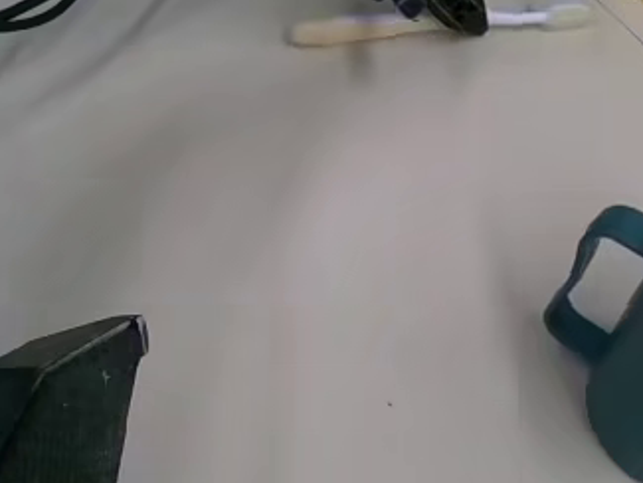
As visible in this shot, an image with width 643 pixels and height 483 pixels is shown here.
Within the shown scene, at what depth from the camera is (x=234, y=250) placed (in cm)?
35.7

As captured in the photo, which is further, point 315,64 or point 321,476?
point 315,64

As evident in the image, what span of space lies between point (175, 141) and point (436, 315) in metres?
0.162

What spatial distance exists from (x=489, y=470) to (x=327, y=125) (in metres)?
0.201

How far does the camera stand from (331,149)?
0.402m

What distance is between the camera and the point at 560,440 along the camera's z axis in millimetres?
298

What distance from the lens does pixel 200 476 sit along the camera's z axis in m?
0.287

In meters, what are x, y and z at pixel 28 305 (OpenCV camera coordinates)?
(-0.121, 0.027, 0.333)

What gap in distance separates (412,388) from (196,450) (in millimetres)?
87

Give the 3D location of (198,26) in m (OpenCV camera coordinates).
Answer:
(-0.069, -0.122, 0.454)

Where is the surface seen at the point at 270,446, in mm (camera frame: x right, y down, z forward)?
(-19, 78, 295)

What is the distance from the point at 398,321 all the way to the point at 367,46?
18.7 centimetres

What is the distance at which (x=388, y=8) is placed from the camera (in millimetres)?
468

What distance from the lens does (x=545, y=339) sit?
1.073ft

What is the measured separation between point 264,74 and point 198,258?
130 millimetres

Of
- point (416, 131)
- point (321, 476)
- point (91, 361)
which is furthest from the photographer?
point (416, 131)

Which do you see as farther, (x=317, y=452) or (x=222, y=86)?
(x=222, y=86)

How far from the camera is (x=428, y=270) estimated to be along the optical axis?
0.350 meters

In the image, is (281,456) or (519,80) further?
(519,80)

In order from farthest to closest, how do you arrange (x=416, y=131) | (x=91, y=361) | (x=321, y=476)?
(x=416, y=131), (x=321, y=476), (x=91, y=361)

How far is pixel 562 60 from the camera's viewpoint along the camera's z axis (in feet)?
1.483

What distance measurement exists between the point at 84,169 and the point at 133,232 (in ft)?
0.157

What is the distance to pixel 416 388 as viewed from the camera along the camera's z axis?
12.29 inches
